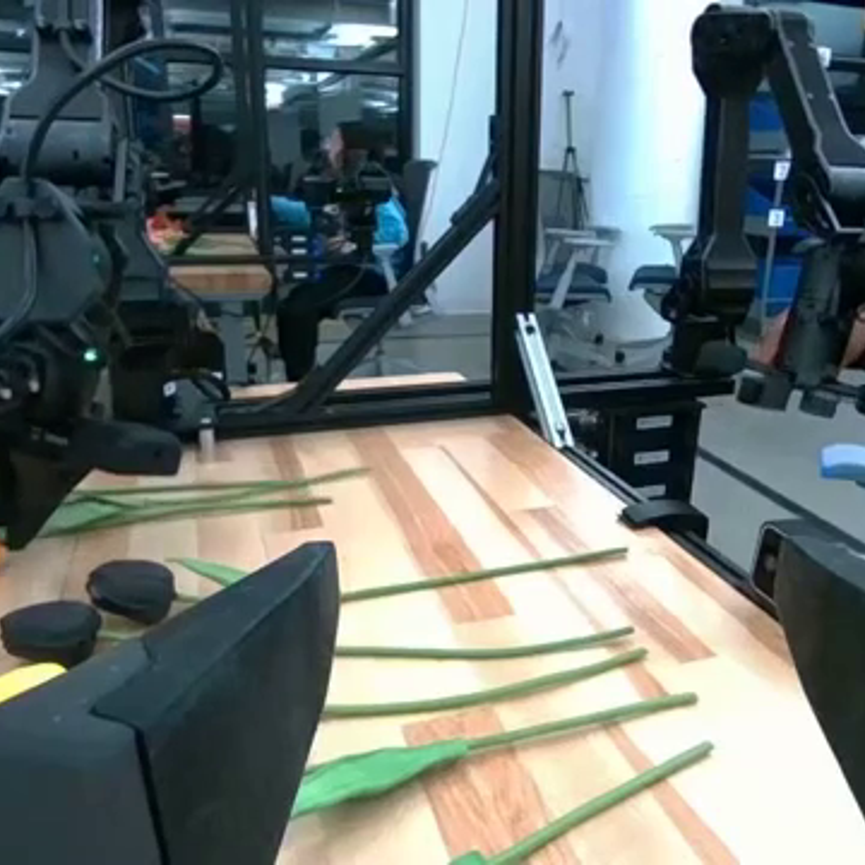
How far left or right should I steer the arm to line up with the leaf near (359, 777) (meters)? Answer in a sentence.
=> The off-center distance of the leaf near (359, 777) from the gripper centerline is 0.072 m to the left.
if the hand moves 0.07 m straight ahead, does it still fall short of the leaf near (359, 777)
=> Yes.
